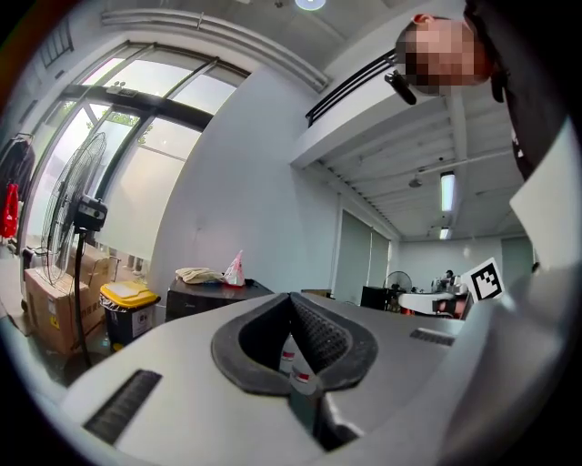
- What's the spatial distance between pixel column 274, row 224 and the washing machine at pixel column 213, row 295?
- About 112.9 centimeters.
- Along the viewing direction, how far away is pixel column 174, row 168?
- Pixel column 174, row 168 sits about 126.3 centimeters away.
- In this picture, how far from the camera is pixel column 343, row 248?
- It's 258.2 centimeters away.
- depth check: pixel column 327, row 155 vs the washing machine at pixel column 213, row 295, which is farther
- That's pixel column 327, row 155.
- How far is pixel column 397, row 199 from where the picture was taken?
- Estimated at 239.6 centimeters.
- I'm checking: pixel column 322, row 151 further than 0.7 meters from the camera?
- Yes.
